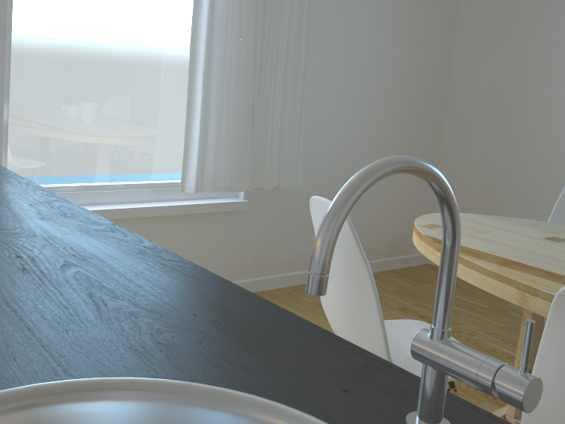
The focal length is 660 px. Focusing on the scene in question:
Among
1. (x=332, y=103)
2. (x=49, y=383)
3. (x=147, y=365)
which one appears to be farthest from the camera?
(x=332, y=103)

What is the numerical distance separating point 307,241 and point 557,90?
5.72 ft

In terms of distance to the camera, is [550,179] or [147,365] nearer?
[147,365]

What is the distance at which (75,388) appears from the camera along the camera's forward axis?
53 cm

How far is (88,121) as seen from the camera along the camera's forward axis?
305cm

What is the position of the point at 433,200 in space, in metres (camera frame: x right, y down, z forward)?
(1.06, -0.09, 4.73)

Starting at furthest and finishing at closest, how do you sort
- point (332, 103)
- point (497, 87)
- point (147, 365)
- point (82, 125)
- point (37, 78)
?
point (497, 87), point (332, 103), point (82, 125), point (37, 78), point (147, 365)

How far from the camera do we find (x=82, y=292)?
0.75 m

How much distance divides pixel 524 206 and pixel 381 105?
1.09 m

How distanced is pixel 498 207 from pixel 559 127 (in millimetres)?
644

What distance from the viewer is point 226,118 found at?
3.31m

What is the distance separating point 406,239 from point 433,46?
1.31m

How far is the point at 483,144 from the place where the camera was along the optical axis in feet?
14.5

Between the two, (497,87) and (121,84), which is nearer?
(121,84)

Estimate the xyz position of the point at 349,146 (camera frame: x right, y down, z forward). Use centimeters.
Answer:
(41, -40, 407)

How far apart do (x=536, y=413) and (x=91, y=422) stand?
111 centimetres

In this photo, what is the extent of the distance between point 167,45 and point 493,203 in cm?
239

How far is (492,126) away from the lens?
171 inches

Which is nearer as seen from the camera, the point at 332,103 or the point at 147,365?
the point at 147,365

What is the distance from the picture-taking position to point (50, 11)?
2.82 m

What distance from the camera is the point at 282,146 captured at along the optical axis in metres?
3.62

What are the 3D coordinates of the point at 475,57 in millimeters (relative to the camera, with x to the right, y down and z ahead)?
(1282, -1024, 4408)

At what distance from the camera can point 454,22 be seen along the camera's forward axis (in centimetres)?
448
